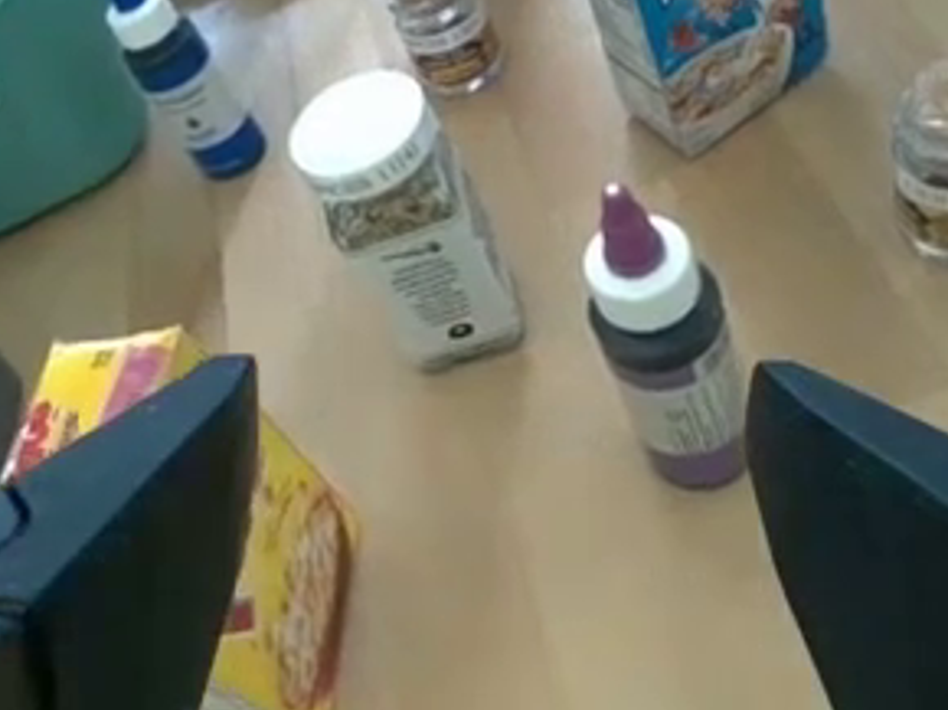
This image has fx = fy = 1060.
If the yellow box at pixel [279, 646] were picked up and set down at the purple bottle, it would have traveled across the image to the right.
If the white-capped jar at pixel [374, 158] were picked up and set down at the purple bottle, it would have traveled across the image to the right.
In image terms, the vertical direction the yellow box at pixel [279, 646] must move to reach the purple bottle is up.
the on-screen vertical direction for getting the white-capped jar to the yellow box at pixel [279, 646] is down
